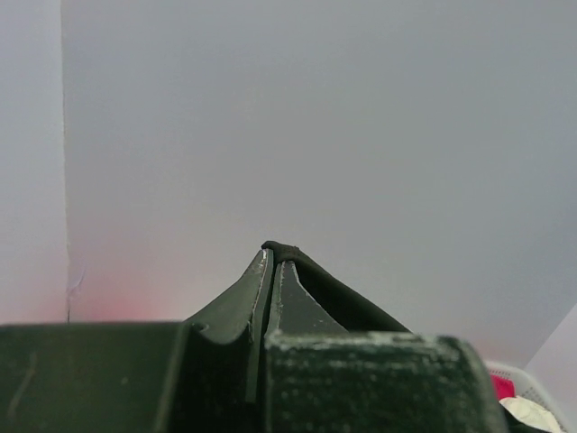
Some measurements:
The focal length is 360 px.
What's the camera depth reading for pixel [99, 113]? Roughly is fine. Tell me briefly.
The camera is 23 inches from pixel [99, 113].
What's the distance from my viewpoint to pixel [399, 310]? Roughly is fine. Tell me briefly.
Roughly 33 inches from the viewpoint.
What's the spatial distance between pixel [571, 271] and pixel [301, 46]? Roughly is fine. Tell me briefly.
I get 32 inches.
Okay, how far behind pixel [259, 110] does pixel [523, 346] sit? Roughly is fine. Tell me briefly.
Estimated 13 inches.
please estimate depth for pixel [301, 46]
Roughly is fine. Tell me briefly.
Roughly 22 inches from the viewpoint.
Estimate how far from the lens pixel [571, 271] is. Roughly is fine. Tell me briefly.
Somewhere near 32 inches.
